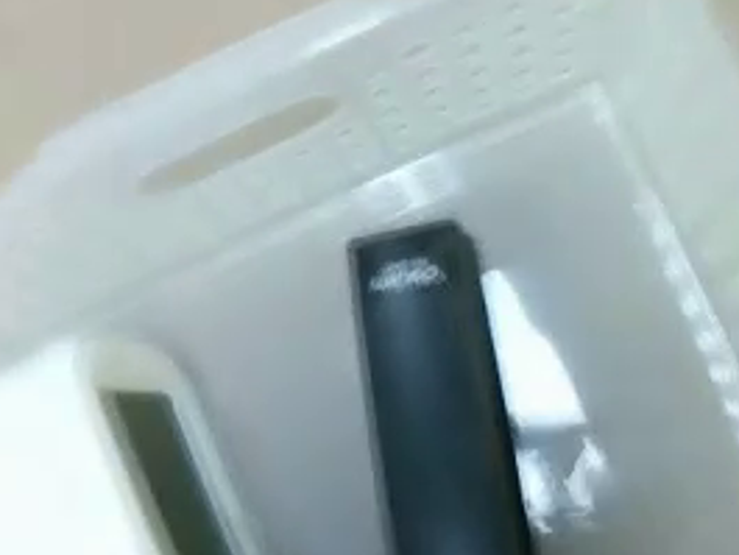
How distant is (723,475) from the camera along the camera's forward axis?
0.796 ft

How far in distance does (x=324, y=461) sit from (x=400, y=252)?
2.65 inches

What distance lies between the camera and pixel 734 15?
26.1cm

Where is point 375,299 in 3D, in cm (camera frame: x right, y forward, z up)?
(0.1, 21.9, -0.5)

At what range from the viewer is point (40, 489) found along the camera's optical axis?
21.3 cm

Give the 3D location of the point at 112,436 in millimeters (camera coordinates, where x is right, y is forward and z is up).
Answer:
(-56, 215, -34)

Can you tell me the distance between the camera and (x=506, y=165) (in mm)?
258

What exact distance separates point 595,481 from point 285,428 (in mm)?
81

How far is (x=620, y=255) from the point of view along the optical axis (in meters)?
0.252

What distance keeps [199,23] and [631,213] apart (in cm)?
14.8

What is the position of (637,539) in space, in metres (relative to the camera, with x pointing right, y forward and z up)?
(0.067, 0.245, -0.066)

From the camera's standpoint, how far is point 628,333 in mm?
253

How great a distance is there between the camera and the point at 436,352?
215 millimetres

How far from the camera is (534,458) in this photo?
253 millimetres

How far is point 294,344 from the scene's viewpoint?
0.264 m
